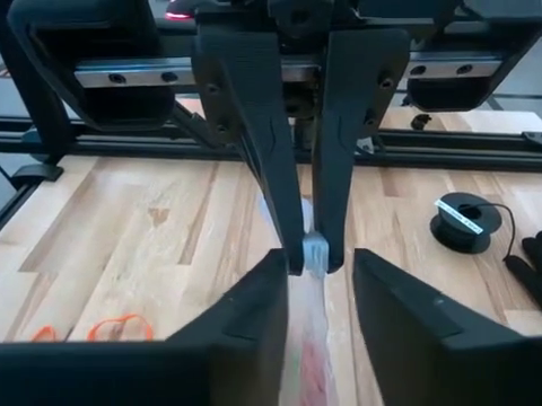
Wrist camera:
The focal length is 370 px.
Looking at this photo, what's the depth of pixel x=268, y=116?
0.124 metres.

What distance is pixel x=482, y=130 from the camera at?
0.570 metres.

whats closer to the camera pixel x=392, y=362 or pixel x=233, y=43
Pixel x=392, y=362.

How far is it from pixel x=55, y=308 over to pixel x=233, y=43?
0.334 metres.

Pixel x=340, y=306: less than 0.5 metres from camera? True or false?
True.

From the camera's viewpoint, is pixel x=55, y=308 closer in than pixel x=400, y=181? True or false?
True.

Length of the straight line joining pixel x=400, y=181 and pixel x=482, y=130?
0.203 metres.

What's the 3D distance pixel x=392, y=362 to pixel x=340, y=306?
0.282 metres.

